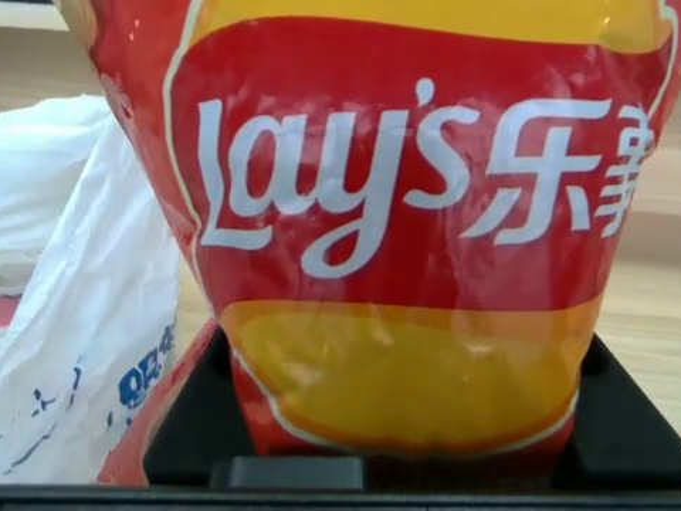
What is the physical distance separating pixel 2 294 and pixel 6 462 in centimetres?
20.3

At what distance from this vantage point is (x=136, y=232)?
0.24 m

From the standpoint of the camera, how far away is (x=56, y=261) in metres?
0.19

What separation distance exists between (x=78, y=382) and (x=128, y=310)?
0.133 feet

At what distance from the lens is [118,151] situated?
0.23 meters

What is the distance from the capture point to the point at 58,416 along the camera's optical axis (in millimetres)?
175

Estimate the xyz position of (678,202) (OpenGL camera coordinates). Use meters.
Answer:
(0.319, 0.050, -0.423)

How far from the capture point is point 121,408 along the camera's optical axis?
0.21 meters

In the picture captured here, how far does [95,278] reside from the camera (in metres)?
0.20

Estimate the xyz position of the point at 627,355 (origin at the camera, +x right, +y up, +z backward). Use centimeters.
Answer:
(20.3, -7.1, -31.9)

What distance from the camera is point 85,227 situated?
0.20 metres

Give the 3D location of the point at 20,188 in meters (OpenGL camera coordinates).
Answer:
(-0.200, 0.042, -0.297)

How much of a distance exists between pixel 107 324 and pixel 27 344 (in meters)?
0.03

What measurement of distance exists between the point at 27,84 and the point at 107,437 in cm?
43.2

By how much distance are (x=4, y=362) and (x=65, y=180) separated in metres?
0.16

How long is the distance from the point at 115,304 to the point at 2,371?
0.05 m

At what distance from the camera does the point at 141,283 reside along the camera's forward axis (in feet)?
0.76

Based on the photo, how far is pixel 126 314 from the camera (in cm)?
21.6
